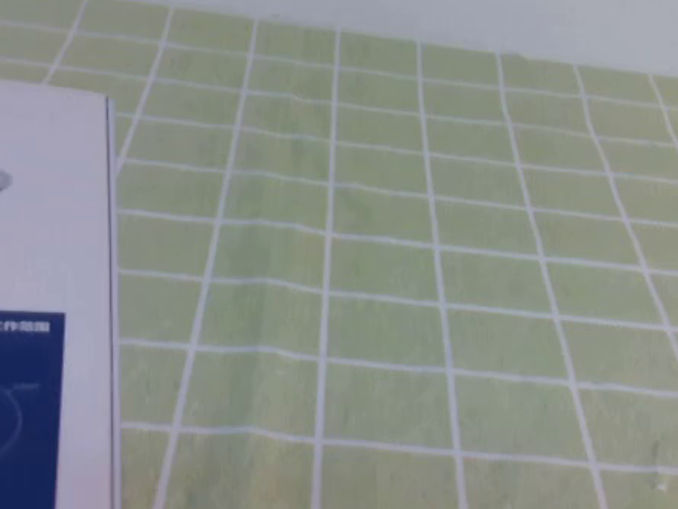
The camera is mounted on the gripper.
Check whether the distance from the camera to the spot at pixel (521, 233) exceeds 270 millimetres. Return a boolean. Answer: true
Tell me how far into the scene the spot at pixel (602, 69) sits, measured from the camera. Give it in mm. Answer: I'd say 607 millimetres.
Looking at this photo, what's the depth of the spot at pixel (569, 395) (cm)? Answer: Looks like 35.5 centimetres.
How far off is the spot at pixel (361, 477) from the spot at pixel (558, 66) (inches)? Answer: 14.8 inches
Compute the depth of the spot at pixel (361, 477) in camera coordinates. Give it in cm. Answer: Around 30.7 centimetres.
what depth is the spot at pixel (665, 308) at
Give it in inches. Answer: Roughly 16.1 inches from the viewpoint.
